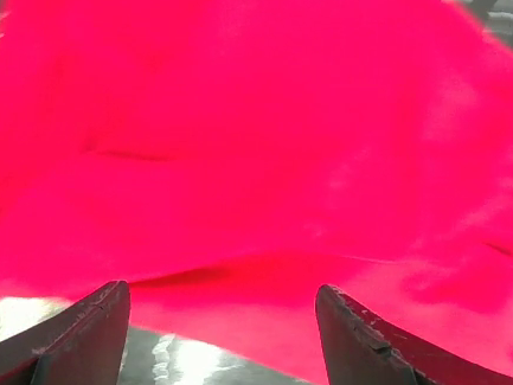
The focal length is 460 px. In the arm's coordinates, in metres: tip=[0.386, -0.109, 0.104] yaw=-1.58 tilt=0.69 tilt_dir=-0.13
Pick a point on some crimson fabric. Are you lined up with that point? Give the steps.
Crimson fabric: pixel (230, 132)
Going straight down, the gripper lands at: (207, 245)
Error right in the image ~ 0.010 m
Error up in the image ~ 0.057 m
Image right, in the arm's axes = (cos(yaw), sin(yaw)) = (cos(-1.58), sin(-1.58)) = (-0.009, -1.000)
Image up, in the arm's axes = (-sin(yaw), cos(yaw)) = (1.000, -0.009)
Move = error right * image right + error up * image up = 0.010 * (-0.009, -1.000) + 0.057 * (1.000, -0.009) = (0.057, -0.011) m
Target = tip + move = (0.386, -0.109) + (0.057, -0.011) = (0.443, -0.120) m
Length of the move = sqrt(0.057**2 + (-0.011)**2) = 0.058 m
Lined up (within 0.02 m)? 0.058 >= 0.02, so no
